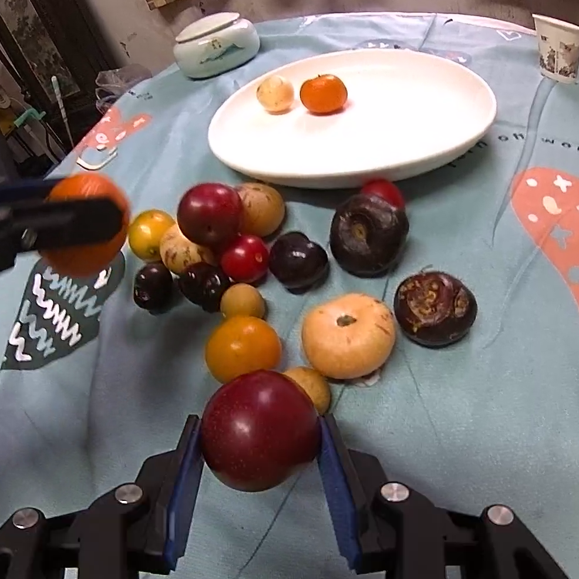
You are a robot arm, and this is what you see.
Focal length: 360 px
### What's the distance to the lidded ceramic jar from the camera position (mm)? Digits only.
393

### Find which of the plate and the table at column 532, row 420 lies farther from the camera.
plate

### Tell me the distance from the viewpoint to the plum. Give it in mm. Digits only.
100

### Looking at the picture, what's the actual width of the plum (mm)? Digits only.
38

